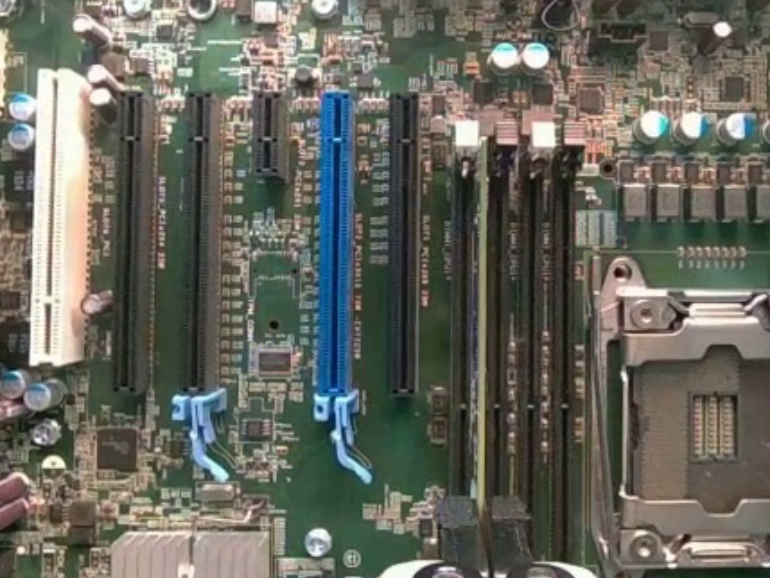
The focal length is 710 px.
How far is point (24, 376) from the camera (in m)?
0.21
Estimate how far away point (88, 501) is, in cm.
21.2
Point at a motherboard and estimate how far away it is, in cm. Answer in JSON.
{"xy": [262, 327], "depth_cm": 21.6}
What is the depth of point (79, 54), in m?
0.22
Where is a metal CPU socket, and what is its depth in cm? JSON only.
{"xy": [709, 415], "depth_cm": 21.6}
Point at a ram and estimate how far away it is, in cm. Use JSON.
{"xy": [481, 327], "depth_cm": 21.2}
